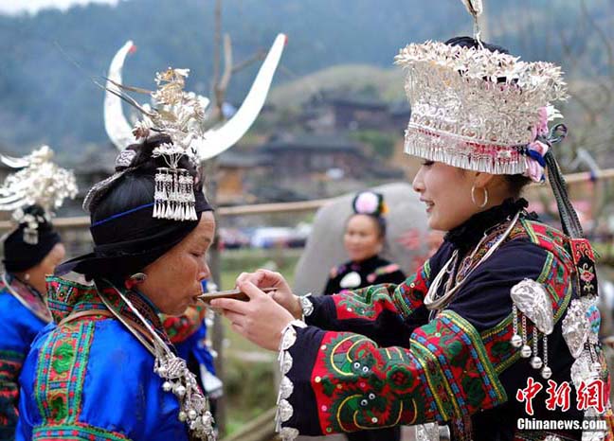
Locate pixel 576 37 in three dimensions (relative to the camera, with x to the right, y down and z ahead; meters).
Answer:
(3.11, -2.11, 8.02)

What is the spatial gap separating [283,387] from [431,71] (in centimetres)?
94

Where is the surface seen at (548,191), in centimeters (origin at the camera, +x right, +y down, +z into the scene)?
(301, -36, 869)

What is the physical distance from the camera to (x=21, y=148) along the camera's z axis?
1088 centimetres

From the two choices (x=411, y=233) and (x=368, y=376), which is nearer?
(x=368, y=376)

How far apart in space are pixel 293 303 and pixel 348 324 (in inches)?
8.4

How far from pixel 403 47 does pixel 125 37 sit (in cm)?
343

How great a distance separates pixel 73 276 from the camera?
1855 mm

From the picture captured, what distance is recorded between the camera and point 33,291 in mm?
3375

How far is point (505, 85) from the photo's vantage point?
1.89 m

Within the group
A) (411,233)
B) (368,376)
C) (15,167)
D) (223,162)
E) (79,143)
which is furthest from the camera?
(223,162)

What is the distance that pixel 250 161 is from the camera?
22.3 meters

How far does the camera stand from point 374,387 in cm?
167

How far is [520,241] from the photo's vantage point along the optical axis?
1.90 m

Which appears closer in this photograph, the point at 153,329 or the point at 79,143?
the point at 153,329

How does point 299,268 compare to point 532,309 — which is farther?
point 299,268

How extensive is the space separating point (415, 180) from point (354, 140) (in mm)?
22225

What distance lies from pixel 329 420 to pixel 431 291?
0.62m

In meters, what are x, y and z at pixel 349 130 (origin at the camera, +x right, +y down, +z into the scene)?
(1.43, -3.08, 23.66)

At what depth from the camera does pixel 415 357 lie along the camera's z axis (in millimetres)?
1695

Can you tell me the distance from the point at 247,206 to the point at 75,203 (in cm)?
453

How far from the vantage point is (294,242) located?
790 inches

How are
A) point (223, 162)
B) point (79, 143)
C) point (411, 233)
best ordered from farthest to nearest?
point (223, 162), point (79, 143), point (411, 233)
